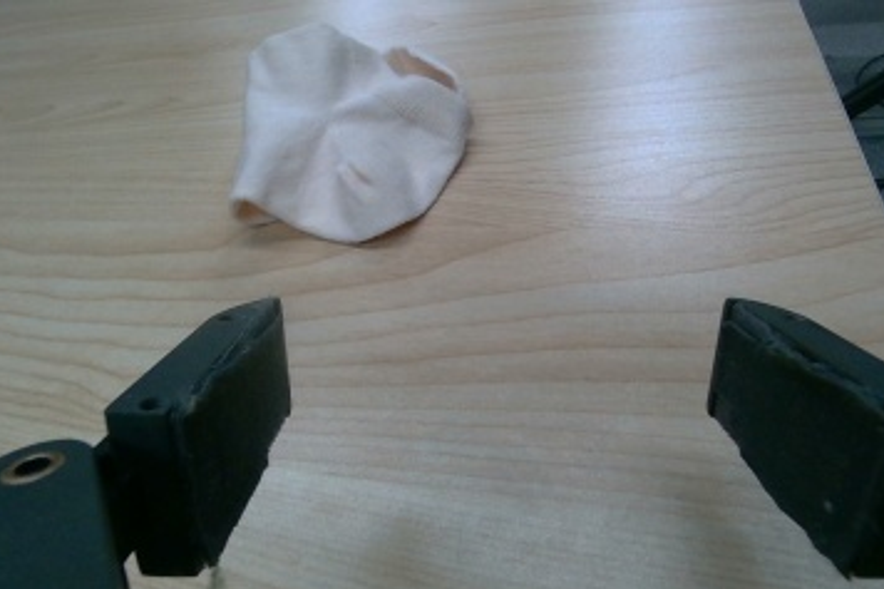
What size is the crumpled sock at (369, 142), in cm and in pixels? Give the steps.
Actual size ≈ 8.2 cm
Edges: (244, 111), (458, 164)
Apparent size = √((458 − 244)² + (164 − 111)²) = 220 px
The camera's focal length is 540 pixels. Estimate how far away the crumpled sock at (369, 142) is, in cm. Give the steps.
Depth = focal length × actual size ÷ apparent size = 540 × 8.2 ÷ 220 = 20.1 cm
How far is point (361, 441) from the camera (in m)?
0.13
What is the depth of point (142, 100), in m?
0.29
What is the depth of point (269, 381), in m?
0.09
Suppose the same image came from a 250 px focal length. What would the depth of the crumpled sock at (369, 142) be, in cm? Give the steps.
Depth = focal length × actual size ÷ apparent size = 250 × 8.2 ÷ 220 = 9.3 cm
